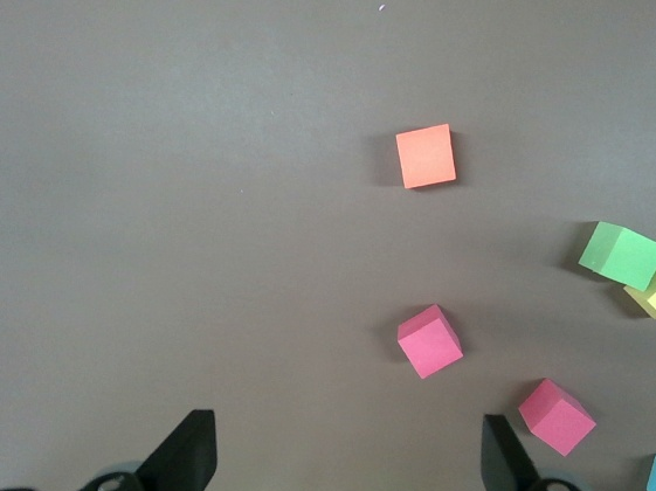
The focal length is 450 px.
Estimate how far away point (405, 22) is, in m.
0.536
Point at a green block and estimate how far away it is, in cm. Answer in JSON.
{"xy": [620, 255], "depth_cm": 52.5}
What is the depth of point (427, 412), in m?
0.646
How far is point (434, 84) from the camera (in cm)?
55.0
